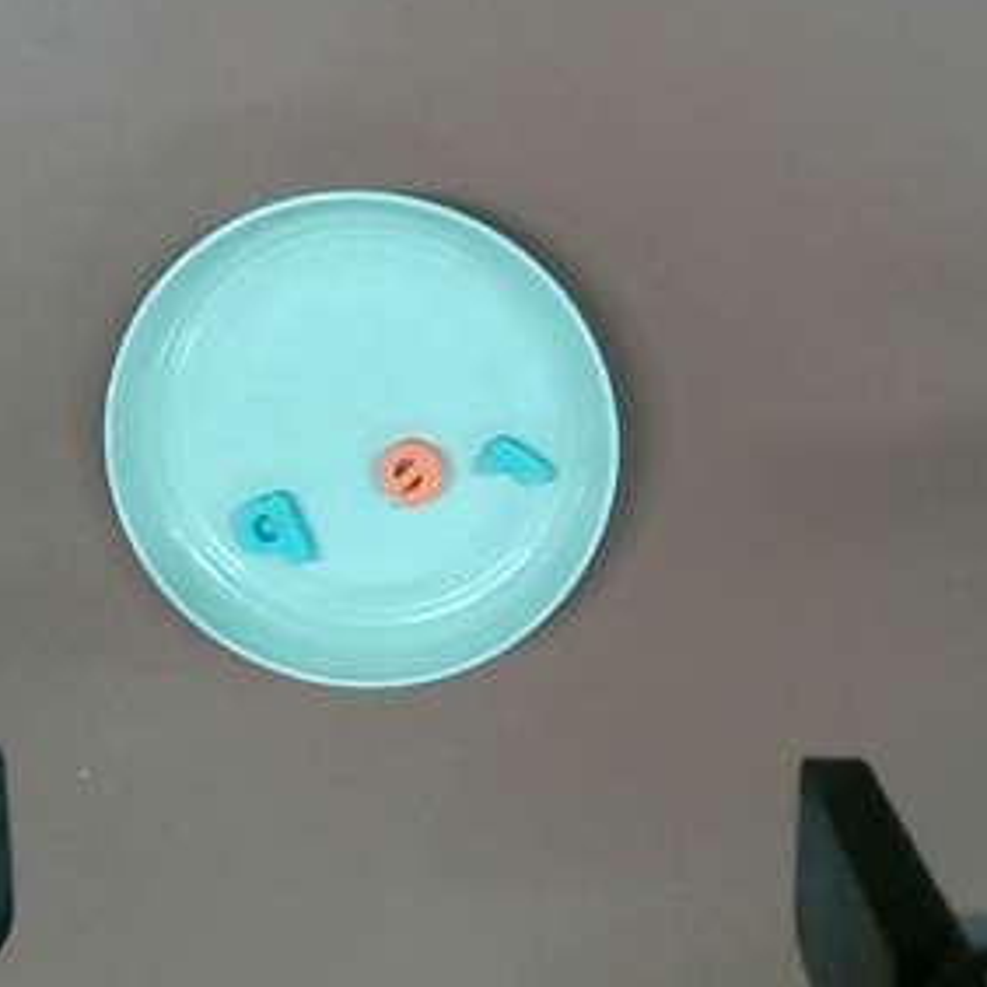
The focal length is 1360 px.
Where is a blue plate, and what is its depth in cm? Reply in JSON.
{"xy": [362, 404], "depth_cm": 53.6}
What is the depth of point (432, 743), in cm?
56.9
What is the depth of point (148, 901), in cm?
58.8
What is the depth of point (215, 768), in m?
0.575
